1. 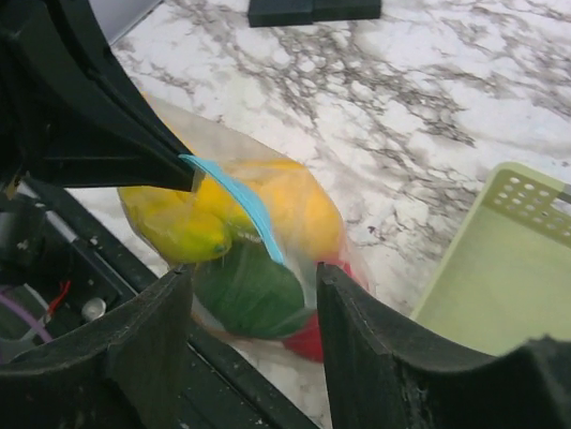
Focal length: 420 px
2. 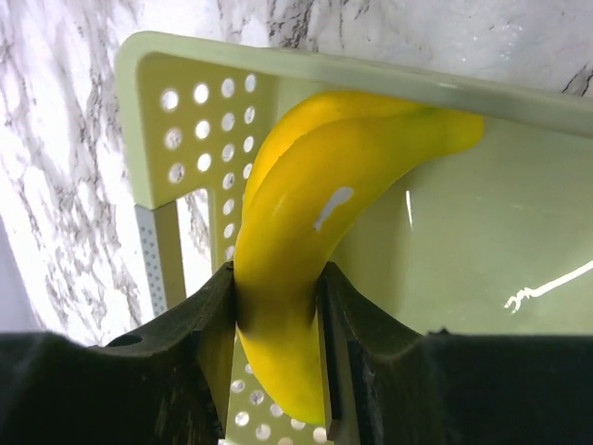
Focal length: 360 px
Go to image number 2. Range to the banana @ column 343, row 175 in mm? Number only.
107

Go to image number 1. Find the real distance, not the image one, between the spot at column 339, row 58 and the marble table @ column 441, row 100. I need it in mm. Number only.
158

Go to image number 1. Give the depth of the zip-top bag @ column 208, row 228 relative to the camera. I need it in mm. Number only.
222

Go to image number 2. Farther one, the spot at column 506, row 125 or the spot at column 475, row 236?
spot at column 475, row 236

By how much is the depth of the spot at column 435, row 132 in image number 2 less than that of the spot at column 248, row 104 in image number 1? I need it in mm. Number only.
478

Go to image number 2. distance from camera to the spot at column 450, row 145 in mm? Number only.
130

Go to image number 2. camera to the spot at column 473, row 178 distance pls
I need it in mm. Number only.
157

